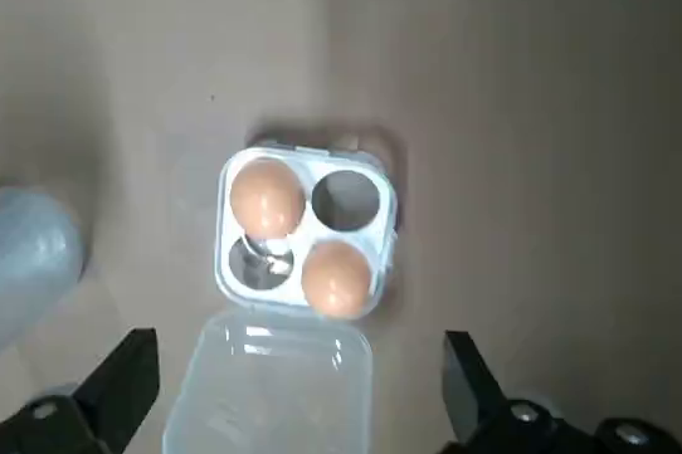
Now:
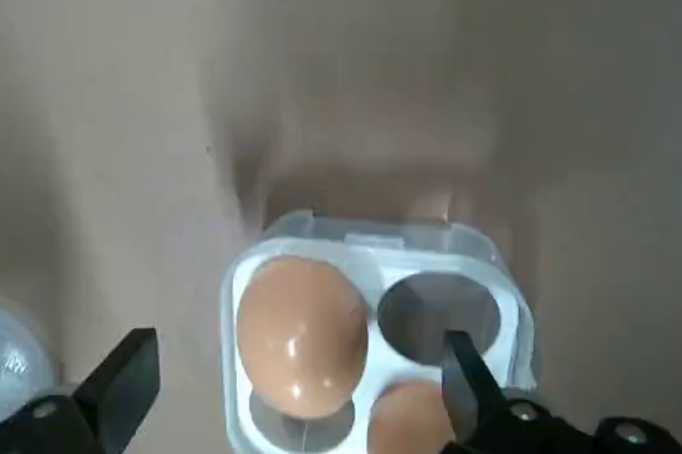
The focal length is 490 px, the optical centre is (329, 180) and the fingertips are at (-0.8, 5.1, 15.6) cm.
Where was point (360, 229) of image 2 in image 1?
[304, 148]
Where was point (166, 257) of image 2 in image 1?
[178, 165]
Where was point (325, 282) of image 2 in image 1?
[282, 171]
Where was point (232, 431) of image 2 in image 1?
[217, 272]
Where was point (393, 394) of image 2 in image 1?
[317, 251]
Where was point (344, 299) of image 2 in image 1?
[292, 181]
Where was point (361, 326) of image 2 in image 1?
[301, 197]
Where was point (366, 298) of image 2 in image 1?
[305, 185]
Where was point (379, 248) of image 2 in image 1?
[314, 155]
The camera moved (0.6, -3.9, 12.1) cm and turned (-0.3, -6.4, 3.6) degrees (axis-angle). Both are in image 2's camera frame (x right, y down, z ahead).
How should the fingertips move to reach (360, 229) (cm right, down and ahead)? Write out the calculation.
Same point in image 1: (304, 148)
Lens distortion: small
Without the rotation = (304, 148) rotated by (0.3, 6.4, -3.6) degrees = (357, 145)
Shift in y = 145 − 229 = -84 px
Pixels from centre = 145 − 180 = -35 px
Depth = (focal length × move down − pixels from centre × move ahead) / shift = (490 × (-3.9) − (-35) × 12.1) / (-84) = (-1911 − (-423.5)) / (-84) = -1487.5 / (-84) = 17.7 cm
Right of the camera = (x − centre x) × depth / focal length = (360 − 329) × 17.7 / 490 = 1.1 cm
Down from the camera = (y − centre y) × depth / focal length = (229 − 180) × 17.7 / 490 = 1.8 cm
Offset = (right, down, depth) − fingertips = (1.1, 1.8, 17.7) − (-0.8, 5.1, 15.6) = (1.9, -3.3, 2.1) cm
Between the fingers? no
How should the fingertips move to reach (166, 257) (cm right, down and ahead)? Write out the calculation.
Same point in image 1: (178, 165)
Lens distortion: small
Without the rotation = (178, 165) rotated by (0.3, 6.4, -3.6) degrees = (235, 170)
Shift in y = 170 − 257 = -87 px
Pixels from centre = 170 − 180 = -10 px
Depth = (focal length × move down − pixels from centre × move ahead) / shift = (490 × (-3.9) − (-10) × 12.1) / (-87) = (-1911 − (-121)) / (-87) = -1790 / (-87) = 20.6 cm
Right of the camera = (x − centre x) × depth / focal length = (166 − 329) × 20.6 / 490 = -6.9 cm
Down from the camera = (y − centre y) × depth / focal length = (257 − 180) × 20.6 / 490 = 3.2 cm
Offset = (right, down, depth) − fingertips = (-6.9, 3.2, 20.6) − (-0.8, 5.1, 15.6) = (-6.1, -1.9, 5.0) cm
Between the fingers? no
